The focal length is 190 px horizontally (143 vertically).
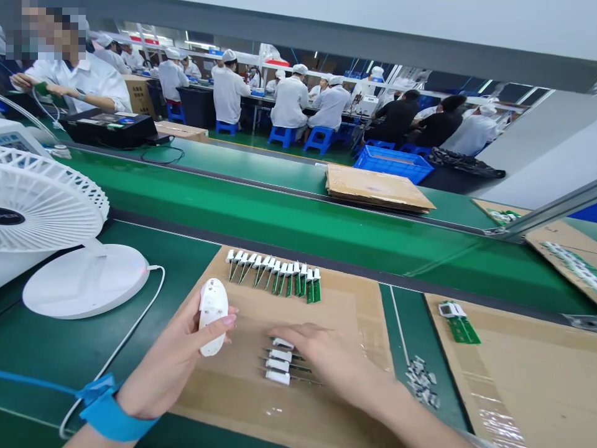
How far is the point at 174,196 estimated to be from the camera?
21.07 inches

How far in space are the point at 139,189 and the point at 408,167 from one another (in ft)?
6.479

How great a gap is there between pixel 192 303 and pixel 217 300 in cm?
4.0

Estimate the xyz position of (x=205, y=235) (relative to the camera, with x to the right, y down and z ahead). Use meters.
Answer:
(-0.229, 0.038, 0.448)

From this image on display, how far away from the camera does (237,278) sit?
0.372 metres

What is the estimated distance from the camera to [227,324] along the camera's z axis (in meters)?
0.217

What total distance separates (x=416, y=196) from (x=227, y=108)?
144.54 inches

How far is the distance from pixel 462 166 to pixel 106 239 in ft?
7.566

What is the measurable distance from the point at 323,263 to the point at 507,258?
66.1 centimetres

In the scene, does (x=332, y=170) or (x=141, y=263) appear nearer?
(x=141, y=263)

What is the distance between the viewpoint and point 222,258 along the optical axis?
395 mm

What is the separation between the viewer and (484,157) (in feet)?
7.211

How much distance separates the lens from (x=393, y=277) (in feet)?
1.601

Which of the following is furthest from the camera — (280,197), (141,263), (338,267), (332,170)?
(332,170)

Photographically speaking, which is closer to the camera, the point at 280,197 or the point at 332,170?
the point at 280,197

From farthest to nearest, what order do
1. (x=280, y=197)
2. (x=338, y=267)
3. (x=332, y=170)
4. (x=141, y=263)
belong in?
(x=332, y=170) → (x=280, y=197) → (x=338, y=267) → (x=141, y=263)

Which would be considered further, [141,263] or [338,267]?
[338,267]

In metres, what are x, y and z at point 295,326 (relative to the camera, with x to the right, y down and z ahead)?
(-0.005, 0.191, 0.277)

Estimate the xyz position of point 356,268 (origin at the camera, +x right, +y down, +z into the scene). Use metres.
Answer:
(0.132, 0.138, 0.478)

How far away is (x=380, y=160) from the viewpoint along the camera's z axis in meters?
1.780

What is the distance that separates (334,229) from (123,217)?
22.05 inches

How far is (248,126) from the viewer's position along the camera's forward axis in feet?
12.842

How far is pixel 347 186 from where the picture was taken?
715 mm
